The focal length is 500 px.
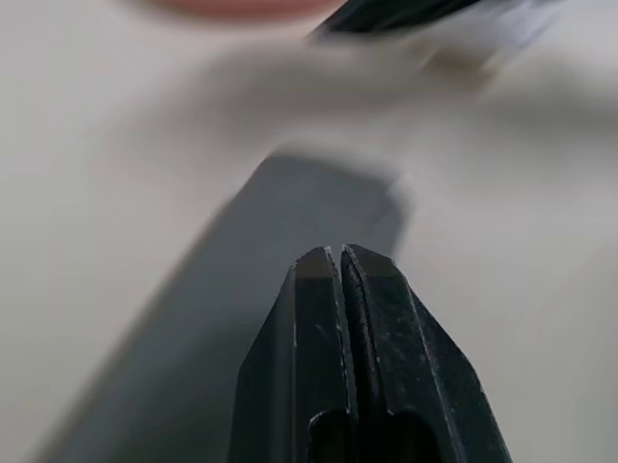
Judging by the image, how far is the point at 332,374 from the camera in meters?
0.06

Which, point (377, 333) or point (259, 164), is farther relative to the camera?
point (259, 164)

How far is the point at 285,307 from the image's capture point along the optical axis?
0.07m

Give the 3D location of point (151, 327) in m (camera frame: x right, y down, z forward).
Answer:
(-0.051, 0.031, 0.159)

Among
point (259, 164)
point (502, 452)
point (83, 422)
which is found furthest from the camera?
point (259, 164)

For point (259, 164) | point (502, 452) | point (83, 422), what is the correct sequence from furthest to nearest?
1. point (259, 164)
2. point (83, 422)
3. point (502, 452)

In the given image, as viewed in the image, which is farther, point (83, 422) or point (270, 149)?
point (270, 149)

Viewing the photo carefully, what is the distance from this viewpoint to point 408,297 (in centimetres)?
7.4

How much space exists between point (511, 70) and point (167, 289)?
0.750 ft

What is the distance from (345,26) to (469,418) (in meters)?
0.17

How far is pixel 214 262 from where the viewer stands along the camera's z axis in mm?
179

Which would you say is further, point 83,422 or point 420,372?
point 83,422

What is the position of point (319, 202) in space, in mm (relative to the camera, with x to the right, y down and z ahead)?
(4, -12, 203)

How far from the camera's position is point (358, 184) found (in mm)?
211

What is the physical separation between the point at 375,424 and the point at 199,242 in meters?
0.14

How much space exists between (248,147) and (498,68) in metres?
0.16

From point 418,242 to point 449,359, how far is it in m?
0.13

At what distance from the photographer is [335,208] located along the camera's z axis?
0.20 meters

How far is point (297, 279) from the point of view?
0.08 meters

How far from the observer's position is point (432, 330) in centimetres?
7.0

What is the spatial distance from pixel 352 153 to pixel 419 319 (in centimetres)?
16.1

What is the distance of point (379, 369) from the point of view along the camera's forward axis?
0.204 feet

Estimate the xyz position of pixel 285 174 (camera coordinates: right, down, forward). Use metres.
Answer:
(-0.010, -0.025, 0.213)
